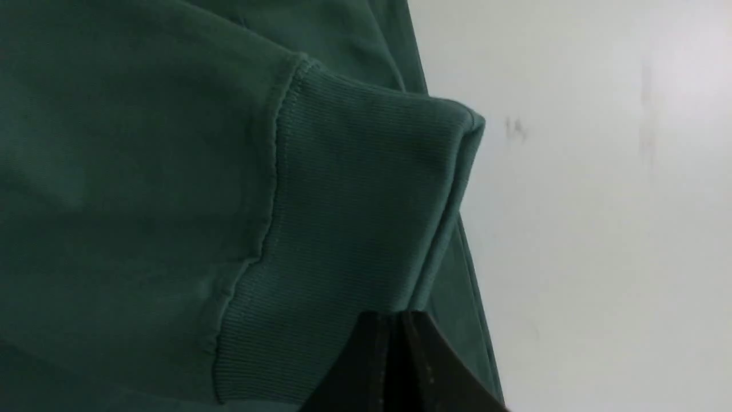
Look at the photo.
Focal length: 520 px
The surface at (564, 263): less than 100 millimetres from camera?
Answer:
no
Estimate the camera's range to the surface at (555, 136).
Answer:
267 millimetres
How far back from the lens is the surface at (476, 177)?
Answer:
268 millimetres
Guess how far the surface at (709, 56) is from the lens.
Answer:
262 millimetres
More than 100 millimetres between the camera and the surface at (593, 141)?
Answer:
yes
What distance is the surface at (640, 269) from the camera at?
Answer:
272 millimetres
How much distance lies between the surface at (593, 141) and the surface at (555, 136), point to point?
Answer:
20 millimetres
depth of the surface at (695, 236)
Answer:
268 millimetres
